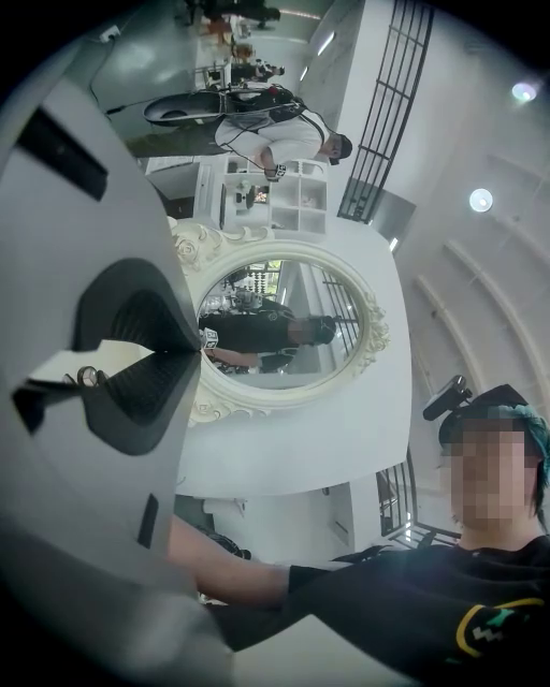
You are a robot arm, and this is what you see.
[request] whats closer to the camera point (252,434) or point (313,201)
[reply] Point (252,434), I think.
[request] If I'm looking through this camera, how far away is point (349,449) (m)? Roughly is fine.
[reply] 0.8 m or so.
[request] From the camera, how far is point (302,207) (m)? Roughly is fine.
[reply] Roughly 1.7 m.
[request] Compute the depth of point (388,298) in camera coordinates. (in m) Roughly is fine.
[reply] About 1.7 m.
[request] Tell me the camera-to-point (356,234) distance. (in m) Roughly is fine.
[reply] The camera is 2.6 m from point (356,234).
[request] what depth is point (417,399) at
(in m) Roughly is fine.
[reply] About 3.6 m.
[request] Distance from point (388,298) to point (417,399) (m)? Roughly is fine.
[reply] Close to 3.8 m.
